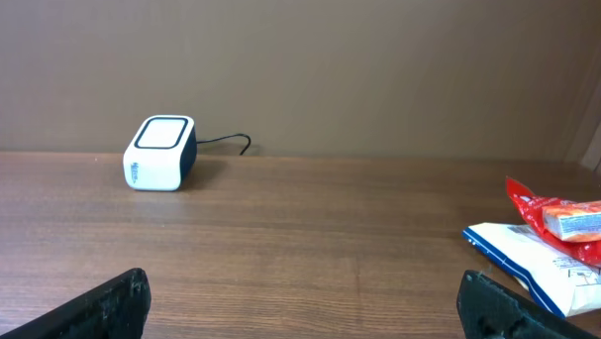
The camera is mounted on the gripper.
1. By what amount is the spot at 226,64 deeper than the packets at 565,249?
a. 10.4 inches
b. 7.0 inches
a. 10.4 inches
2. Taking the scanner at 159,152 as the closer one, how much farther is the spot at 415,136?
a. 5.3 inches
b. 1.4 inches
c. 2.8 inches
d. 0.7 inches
a. 5.3 inches
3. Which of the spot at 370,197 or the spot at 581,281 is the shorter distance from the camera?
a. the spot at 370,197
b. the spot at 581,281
b. the spot at 581,281
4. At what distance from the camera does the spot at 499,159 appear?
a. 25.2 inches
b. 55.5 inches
a. 25.2 inches
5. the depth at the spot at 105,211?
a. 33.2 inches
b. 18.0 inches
b. 18.0 inches
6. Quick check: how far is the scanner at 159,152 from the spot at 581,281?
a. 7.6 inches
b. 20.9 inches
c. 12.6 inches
b. 20.9 inches
